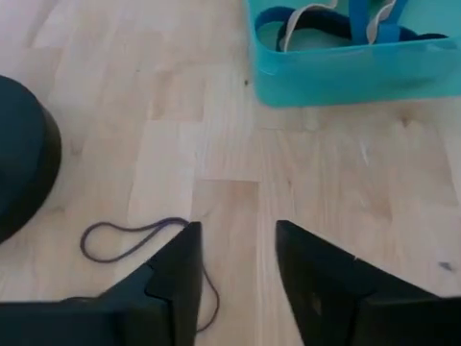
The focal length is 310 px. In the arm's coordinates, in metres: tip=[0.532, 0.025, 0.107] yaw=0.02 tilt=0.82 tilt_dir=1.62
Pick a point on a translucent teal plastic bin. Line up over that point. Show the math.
Translucent teal plastic bin: pixel (409, 70)
Going straight down, the gripper lands at: (230, 279)
Error right in the image ≈ 0.135 m
Error up in the image ≈ 0.139 m
Image right, in the arm's axes = (cos(yaw), sin(yaw)) = (cos(0.02), sin(0.02)) = (1.000, 0.020)
Image up, in the arm's axes = (-sin(yaw), cos(yaw)) = (-0.020, 1.000)
Move = error right × image right + error up × image up = 0.135 × (1.000, 0.020) + 0.139 × (-0.020, 1.000) = (0.132, 0.142) m
New position = tip + move = (0.532, 0.025) + (0.132, 0.142) = (0.664, 0.167) m
Length of the move = √(0.132² + 0.142²) = 0.194 m
Lined up to begin with (within 0.02 m)? 0.194 ≥ 0.02, so no
